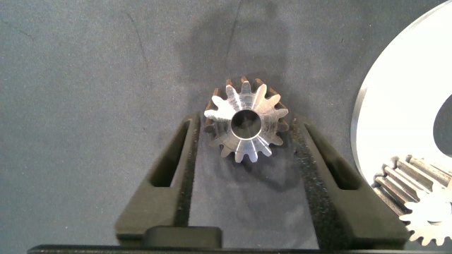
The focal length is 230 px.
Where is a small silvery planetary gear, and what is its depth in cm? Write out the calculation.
Location: (244, 124)
Endpoints: (246, 78), (246, 154)
Apparent span = 154 − 78 = 76 px
Real span ≈ 3.9 cm
Distance = focal length × real span ÷ apparent span = 230 × 3.9 ÷ 76 = 11.8 cm
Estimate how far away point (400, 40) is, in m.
0.120
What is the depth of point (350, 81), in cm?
12.9
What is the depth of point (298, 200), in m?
0.154
